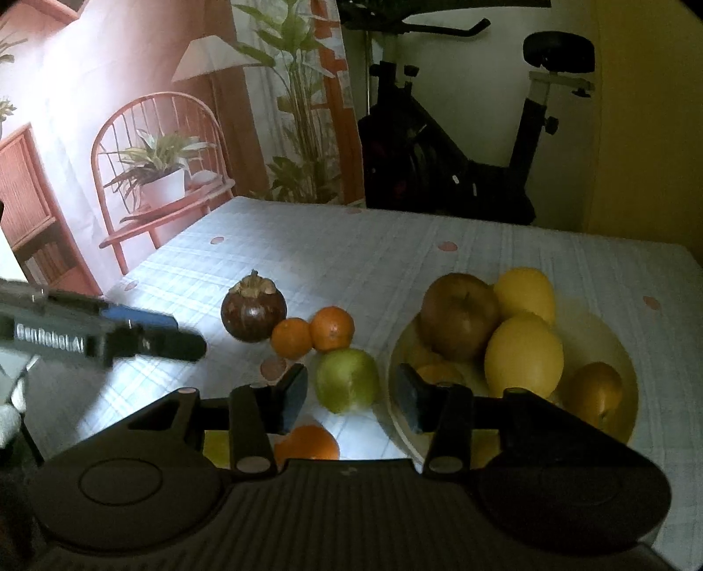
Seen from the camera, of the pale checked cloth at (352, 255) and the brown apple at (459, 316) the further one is the pale checked cloth.
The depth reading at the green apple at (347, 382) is 8.1 inches.
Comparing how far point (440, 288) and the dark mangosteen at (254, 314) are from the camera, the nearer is point (440, 288).
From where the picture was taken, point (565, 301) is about 9.4 inches away.
